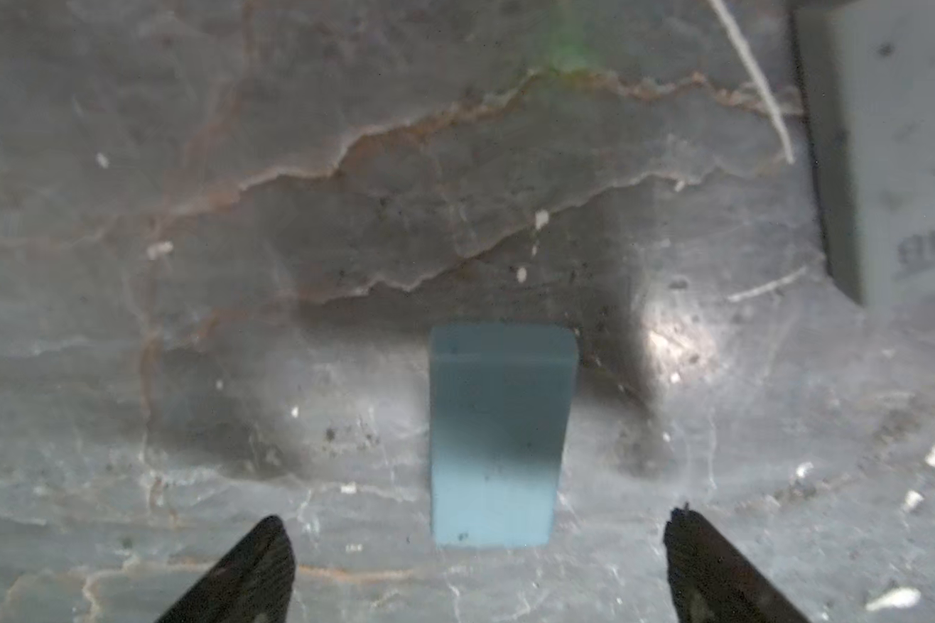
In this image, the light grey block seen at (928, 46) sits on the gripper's right.
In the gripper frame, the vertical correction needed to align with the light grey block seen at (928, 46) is 3 inches up.
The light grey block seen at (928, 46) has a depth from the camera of 2 inches.
